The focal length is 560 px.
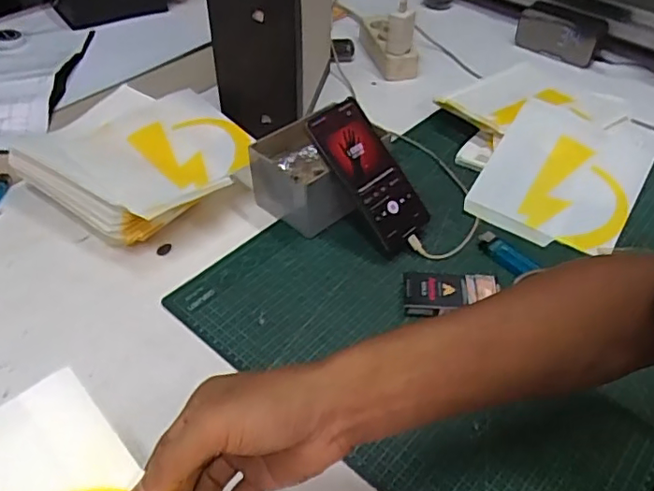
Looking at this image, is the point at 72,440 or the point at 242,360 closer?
the point at 72,440

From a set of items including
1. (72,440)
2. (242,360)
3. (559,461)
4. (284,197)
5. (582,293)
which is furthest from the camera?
(284,197)

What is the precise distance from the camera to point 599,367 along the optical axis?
0.366 m

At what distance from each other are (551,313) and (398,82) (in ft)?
2.048

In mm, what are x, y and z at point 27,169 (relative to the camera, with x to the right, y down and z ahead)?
(-342, -87, 664)

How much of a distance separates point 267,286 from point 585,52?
0.716 m

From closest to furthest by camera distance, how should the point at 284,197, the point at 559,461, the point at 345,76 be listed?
1. the point at 559,461
2. the point at 284,197
3. the point at 345,76

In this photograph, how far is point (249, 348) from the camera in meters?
0.535

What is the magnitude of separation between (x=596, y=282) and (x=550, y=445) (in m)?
0.175

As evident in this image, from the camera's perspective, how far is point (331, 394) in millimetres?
313

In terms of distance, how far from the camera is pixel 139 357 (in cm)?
53.5

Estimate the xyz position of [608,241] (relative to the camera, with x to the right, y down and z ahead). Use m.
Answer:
(0.326, -0.004, 0.634)

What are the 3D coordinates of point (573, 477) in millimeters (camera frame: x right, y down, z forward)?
(197, 186, 442)

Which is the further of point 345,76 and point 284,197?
point 345,76

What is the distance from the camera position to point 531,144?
674mm

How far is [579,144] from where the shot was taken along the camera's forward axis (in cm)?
68.5

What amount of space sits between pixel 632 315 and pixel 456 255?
26.2cm

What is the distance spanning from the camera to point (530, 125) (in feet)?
2.239

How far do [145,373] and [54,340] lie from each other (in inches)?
4.17

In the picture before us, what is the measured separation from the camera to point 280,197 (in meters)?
0.639

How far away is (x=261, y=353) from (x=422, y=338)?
0.225m

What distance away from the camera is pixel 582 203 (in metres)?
0.653

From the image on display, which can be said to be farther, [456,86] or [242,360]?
[456,86]
